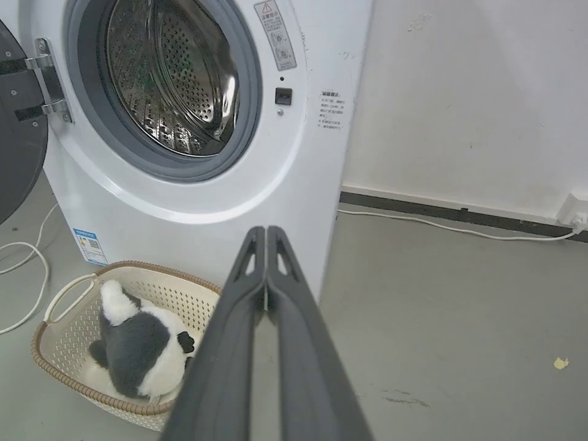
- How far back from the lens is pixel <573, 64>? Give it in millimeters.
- About 734 mm
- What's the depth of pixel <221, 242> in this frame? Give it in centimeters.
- About 56.3 cm
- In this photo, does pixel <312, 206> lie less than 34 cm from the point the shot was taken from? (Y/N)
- N
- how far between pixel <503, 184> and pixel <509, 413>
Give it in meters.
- About 0.620 m
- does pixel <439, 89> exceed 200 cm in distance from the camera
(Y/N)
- N
